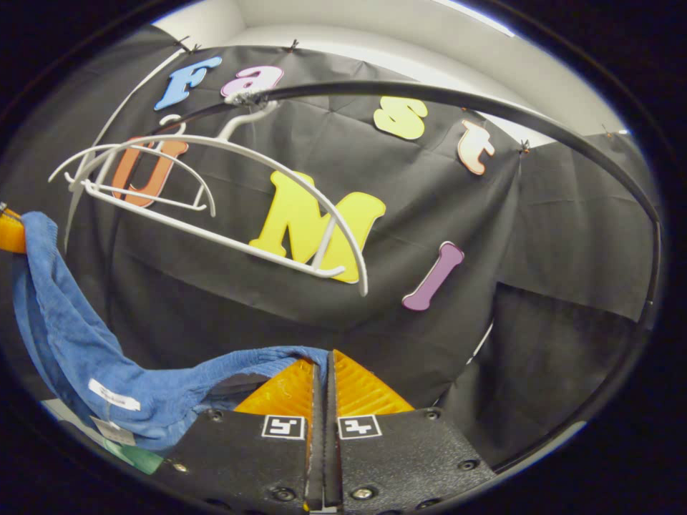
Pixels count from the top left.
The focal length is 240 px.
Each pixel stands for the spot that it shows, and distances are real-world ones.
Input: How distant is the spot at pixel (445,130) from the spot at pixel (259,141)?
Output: about 0.672 meters
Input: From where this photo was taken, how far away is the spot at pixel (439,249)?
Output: about 0.721 meters
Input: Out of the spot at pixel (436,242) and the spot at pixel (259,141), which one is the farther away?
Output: the spot at pixel (436,242)
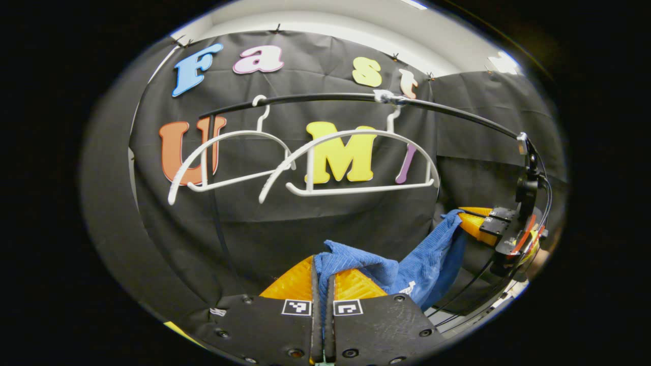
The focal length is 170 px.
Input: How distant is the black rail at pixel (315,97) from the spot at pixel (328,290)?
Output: about 0.290 meters
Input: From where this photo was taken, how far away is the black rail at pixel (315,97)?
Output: about 0.237 meters
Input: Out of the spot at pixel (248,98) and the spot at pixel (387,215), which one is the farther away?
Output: the spot at pixel (387,215)
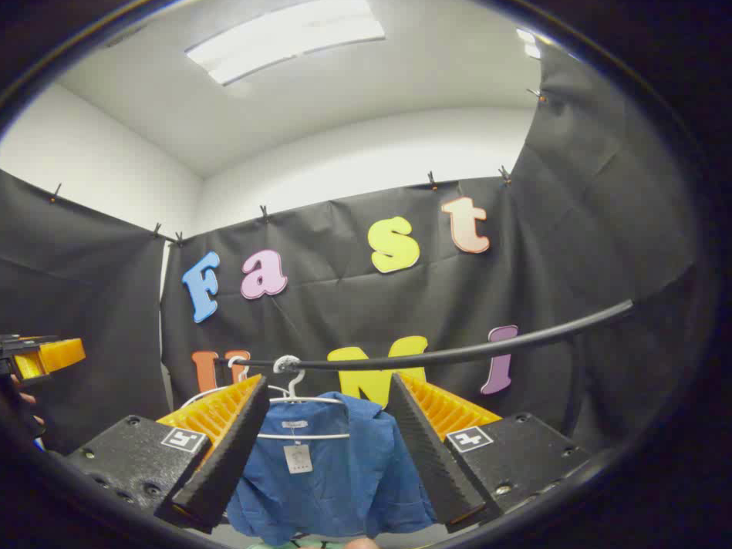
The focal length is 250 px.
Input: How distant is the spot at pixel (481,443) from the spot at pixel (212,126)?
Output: about 2.744 meters
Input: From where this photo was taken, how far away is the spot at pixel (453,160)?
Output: about 1.757 meters
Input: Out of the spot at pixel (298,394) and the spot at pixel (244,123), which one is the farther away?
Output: the spot at pixel (244,123)
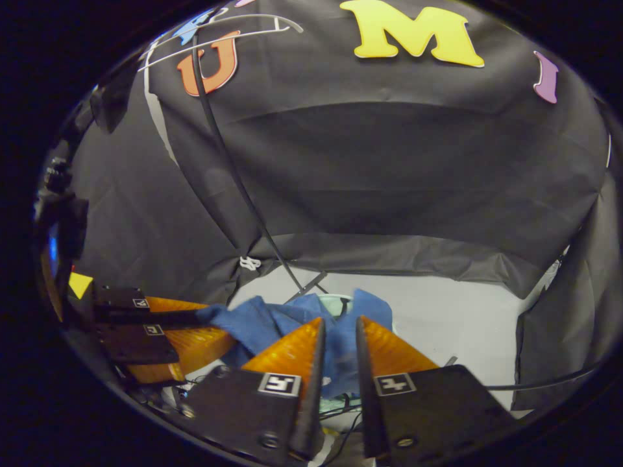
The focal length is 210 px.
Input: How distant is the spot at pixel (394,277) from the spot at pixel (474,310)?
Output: about 0.402 meters
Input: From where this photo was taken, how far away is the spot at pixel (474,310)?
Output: about 0.590 meters
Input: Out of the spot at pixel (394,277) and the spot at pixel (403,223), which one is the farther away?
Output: the spot at pixel (394,277)
